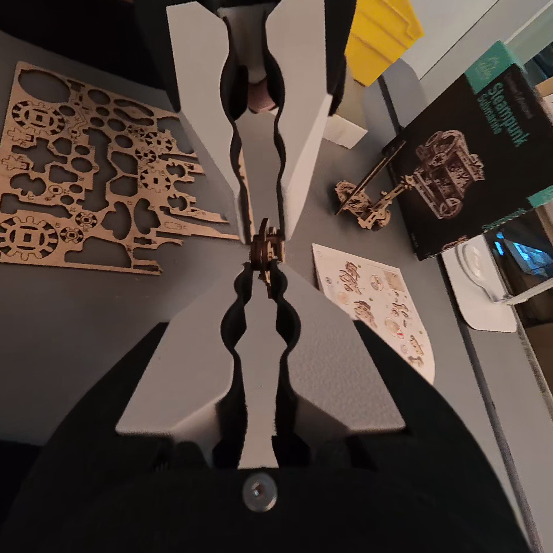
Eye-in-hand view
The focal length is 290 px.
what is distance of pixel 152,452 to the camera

About 2.2in

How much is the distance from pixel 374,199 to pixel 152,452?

About 16.5in

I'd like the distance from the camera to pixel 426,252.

About 15.7in

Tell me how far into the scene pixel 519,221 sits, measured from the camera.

About 124.3in

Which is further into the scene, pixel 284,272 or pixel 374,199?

Pixel 374,199

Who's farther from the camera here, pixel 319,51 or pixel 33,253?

Pixel 33,253

